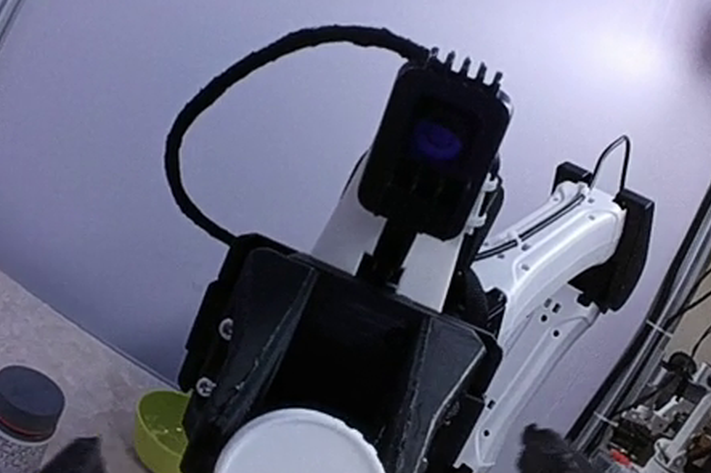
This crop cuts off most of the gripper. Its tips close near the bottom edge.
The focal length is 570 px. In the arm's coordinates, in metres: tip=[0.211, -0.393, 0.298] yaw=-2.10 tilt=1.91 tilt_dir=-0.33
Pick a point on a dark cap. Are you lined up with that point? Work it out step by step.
Dark cap: pixel (24, 401)
Spot straight below the gripper: (314, 467)
Offset right in the image ≈ -0.116 m
Offset up in the image ≈ 0.218 m
Image right, in the arm's axes = (cos(yaw), sin(yaw)) = (cos(-2.10), sin(-2.10)) = (-0.505, -0.863)
Image up, in the arm's axes = (-sin(yaw), cos(yaw)) = (0.863, -0.505)
Move = offset right × image right + offset up × image up = -0.116 × (-0.505, -0.863) + 0.218 × (0.863, -0.505) = (0.247, -0.010) m
New position = tip + move = (0.211, -0.393) + (0.247, -0.010) = (0.458, -0.403) m
Distance to move = √(0.247² + (-0.010)²) = 0.247 m
Lined up (within 0.02 m)? 0.247 ≥ 0.02, so no
